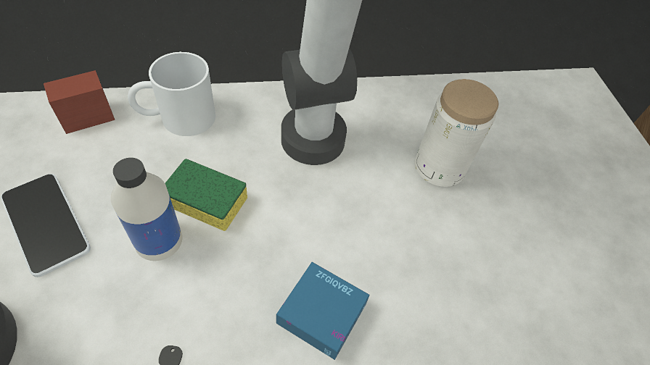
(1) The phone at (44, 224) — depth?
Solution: around 587 mm
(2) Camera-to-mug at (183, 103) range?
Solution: around 647 mm
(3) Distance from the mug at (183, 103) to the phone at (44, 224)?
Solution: around 233 mm
